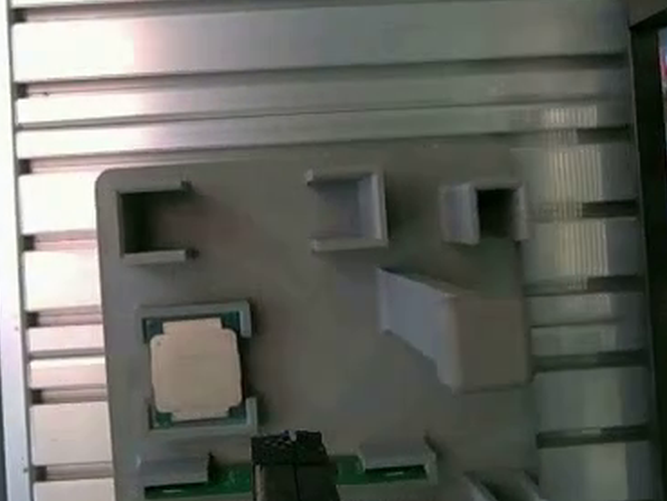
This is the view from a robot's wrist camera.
[request] Of the spot at (525, 454) and the spot at (405, 319), which lies nearer to the camera? Tell me briefly.
[reply] The spot at (405, 319), it seems.
[request] Depth estimate for the spot at (201, 129), please. No need to be exact. Answer in a sentence.
[reply] I'd say 37 centimeters.
[request] The spot at (376, 281): less than 66 centimeters from camera? Answer yes or no.
[reply] yes
[request] camera to the spot at (604, 478) distance pls
No need to be exact. Tell me briefly.
[reply] About 41 centimeters from the camera.
[request] Say the depth of the spot at (156, 342). No need to be exact. Tell me briefly.
[reply] Roughly 35 centimeters from the viewpoint.
[request] How far off is the spot at (490, 138) from whoever took this picture? No need to be exact. Answer in a sentence.
[reply] It's about 39 centimeters away.
[request] If you measured straight from the spot at (156, 342) to the spot at (490, 138) with a ruler, what would you get? No need to be exact. Tell me briefly.
[reply] Best guess: 20 centimeters.
[request] What is the Euclidean distance between the spot at (376, 281) and the spot at (525, 454)? No need to be exact. Tell me briefly.
[reply] Around 12 centimeters, point to point.
